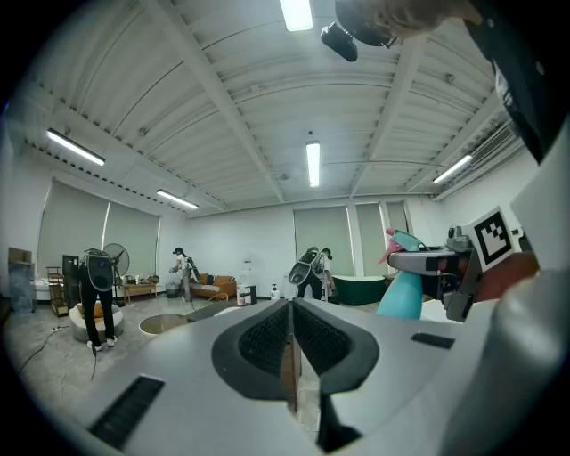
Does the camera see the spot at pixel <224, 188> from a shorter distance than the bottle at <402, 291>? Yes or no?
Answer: no
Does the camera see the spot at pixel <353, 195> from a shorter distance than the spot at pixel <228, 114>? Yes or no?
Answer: no
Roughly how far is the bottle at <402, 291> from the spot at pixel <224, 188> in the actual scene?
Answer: roughly 11.7 ft
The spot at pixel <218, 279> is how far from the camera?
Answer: roughly 11.9 ft
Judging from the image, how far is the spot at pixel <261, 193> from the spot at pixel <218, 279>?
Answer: roughly 9.2 ft
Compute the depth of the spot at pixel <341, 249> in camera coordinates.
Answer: roughly 11.3 ft
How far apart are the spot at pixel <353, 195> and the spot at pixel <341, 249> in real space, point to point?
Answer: roughly 5.0 ft
